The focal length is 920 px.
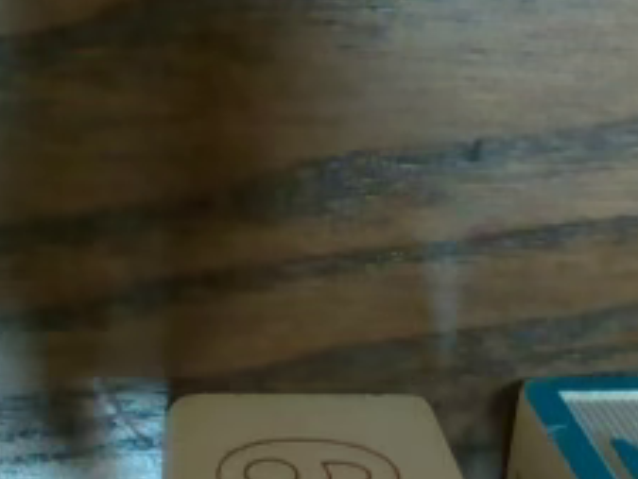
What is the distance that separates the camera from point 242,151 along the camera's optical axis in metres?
0.091

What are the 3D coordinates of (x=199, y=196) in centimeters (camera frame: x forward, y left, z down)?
(9.2, 1.2, -0.4)

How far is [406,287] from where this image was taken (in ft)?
0.322

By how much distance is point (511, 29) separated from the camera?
0.090 metres

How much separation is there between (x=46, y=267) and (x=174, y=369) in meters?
0.017

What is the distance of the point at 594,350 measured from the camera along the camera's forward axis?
10.4 centimetres

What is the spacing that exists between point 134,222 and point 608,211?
49 mm

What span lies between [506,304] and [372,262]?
16mm

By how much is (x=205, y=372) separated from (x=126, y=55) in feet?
0.113

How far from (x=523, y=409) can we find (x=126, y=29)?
5.8cm

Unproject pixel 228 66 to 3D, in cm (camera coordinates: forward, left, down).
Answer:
(8.8, 0.9, -1.6)

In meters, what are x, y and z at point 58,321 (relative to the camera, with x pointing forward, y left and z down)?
(0.095, 0.027, 0.009)

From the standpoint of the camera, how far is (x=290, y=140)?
0.091 metres

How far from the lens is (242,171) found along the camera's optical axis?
9.2cm

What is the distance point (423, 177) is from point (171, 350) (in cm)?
3.2

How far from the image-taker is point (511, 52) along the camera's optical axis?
0.299 ft

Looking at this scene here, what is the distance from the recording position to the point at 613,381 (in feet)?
0.340

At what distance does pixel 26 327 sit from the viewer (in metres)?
0.095
